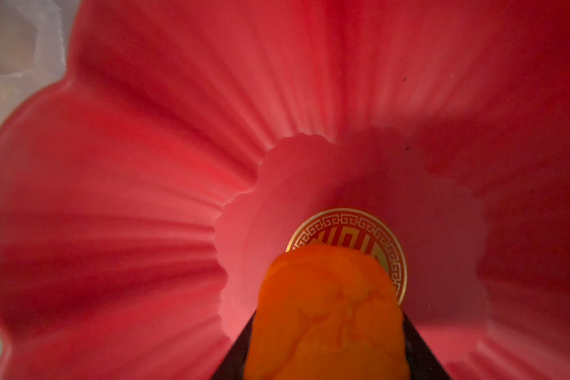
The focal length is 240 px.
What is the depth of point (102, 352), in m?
0.10
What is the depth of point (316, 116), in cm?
10.8
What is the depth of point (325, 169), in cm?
11.4
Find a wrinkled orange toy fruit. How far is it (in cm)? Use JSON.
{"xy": [329, 316], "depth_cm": 6.5}
